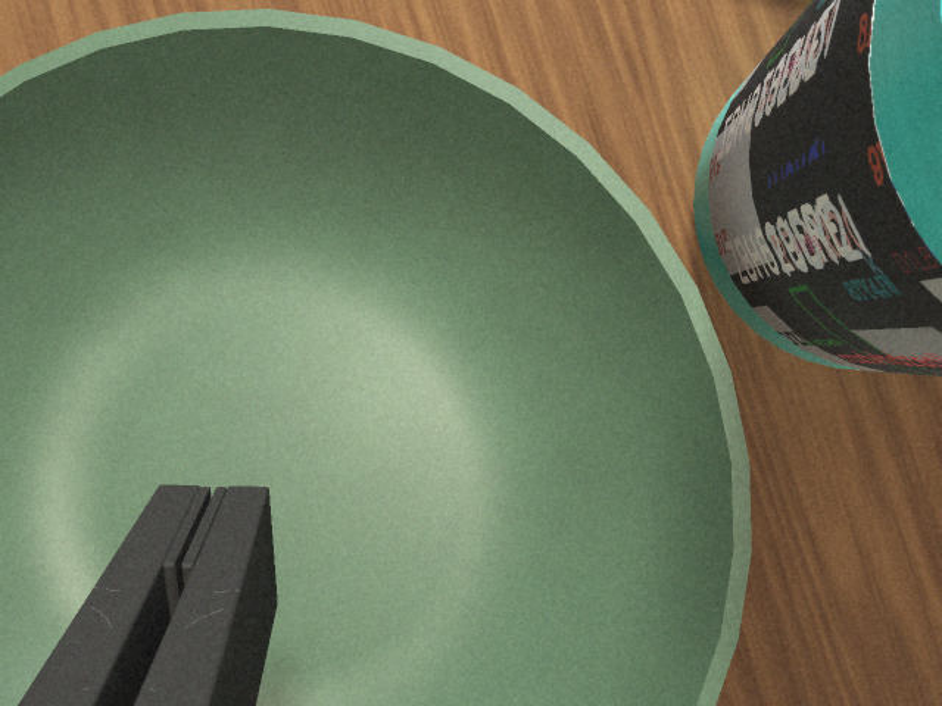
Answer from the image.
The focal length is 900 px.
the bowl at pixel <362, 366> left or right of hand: right
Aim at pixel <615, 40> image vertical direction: up
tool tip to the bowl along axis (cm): 4.8
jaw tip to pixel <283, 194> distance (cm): 7.2
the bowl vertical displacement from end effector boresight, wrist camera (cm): 0.9 up
